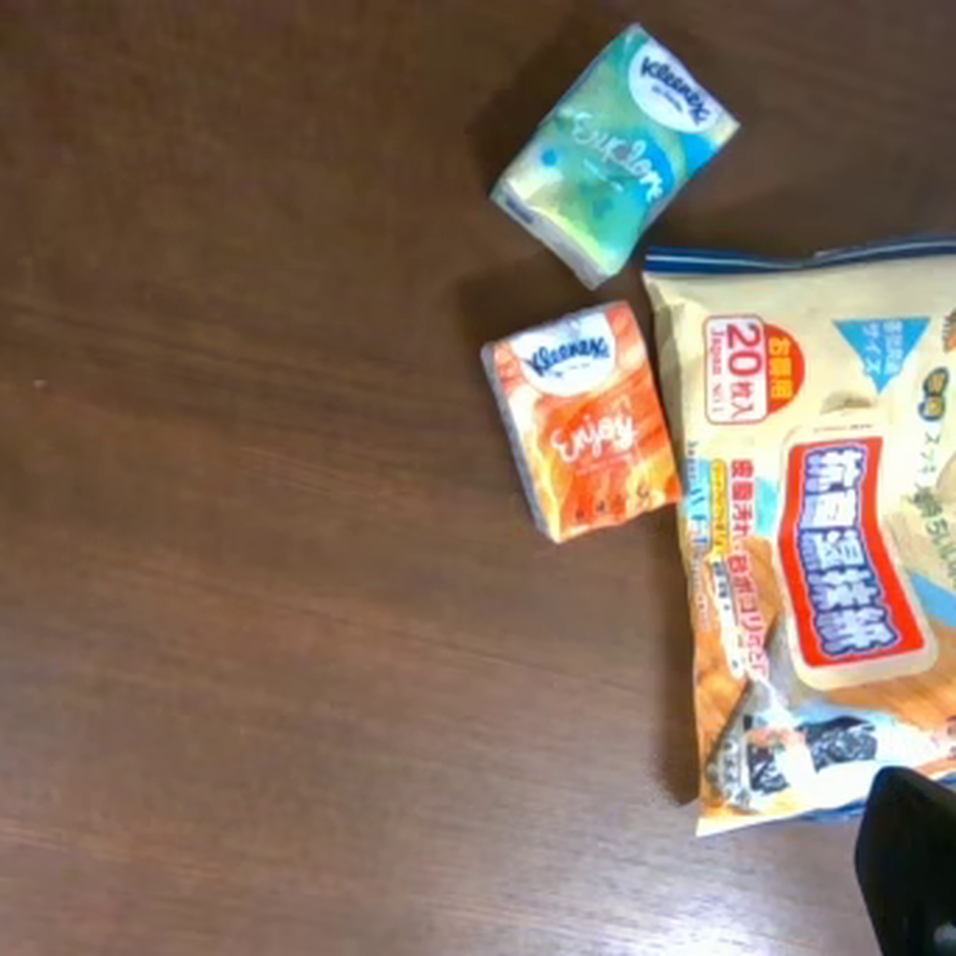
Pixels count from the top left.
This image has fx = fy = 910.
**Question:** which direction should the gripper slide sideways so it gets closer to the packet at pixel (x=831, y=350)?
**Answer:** Right

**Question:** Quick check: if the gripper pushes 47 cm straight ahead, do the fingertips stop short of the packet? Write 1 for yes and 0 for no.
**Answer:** 0

